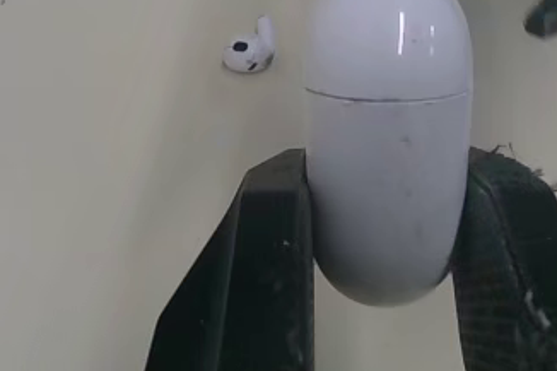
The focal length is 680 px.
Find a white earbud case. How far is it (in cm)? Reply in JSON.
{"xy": [388, 132], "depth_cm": 7.4}
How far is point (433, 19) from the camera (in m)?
0.078
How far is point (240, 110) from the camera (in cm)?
23.7
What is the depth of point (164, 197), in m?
0.213
